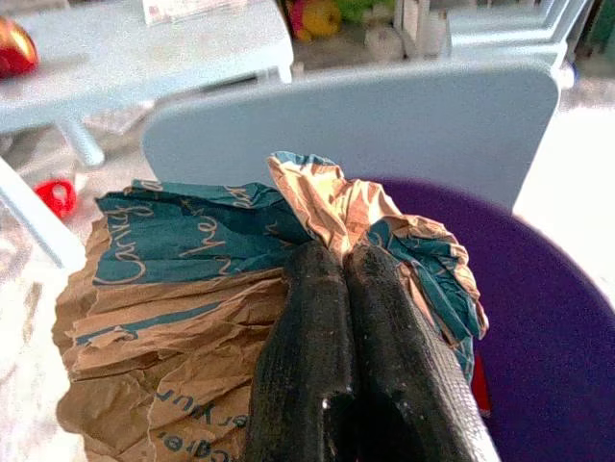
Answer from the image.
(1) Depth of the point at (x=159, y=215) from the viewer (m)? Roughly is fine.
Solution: It's about 0.13 m away.
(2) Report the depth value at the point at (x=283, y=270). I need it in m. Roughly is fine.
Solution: It's about 0.09 m away.
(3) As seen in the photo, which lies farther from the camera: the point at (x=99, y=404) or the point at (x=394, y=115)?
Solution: The point at (x=394, y=115) is further away.
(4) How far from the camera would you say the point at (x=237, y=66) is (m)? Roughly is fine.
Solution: Around 0.76 m.
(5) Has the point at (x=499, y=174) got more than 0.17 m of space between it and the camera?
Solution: yes
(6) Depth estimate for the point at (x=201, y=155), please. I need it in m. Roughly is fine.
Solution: 0.36 m or so.
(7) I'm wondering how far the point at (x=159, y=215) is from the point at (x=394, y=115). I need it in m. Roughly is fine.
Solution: 0.26 m or so.
